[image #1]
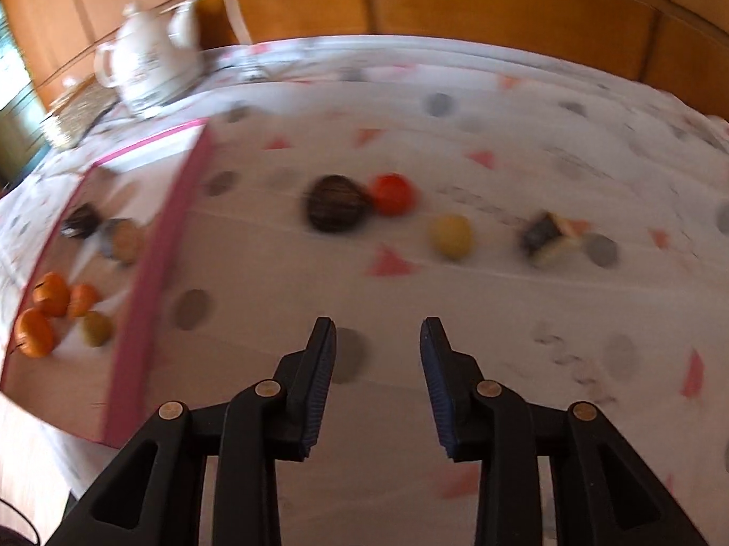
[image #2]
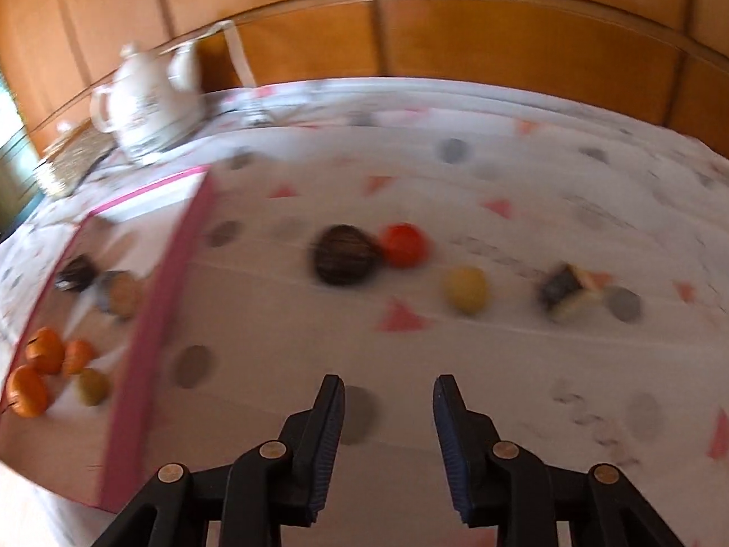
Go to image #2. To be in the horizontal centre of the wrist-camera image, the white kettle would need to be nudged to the right.
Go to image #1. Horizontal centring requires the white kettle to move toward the right.
